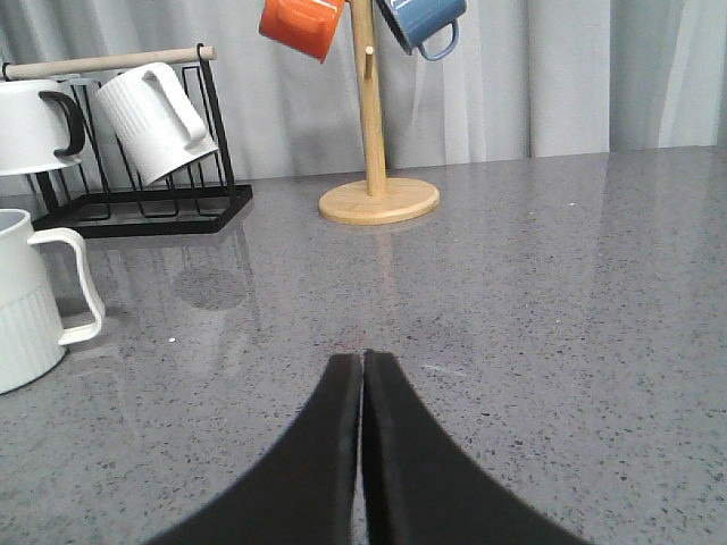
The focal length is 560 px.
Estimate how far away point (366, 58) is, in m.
0.543
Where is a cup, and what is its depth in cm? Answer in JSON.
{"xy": [160, 130], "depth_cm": 54.1}
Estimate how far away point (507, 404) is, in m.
0.292
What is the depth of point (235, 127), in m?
0.775
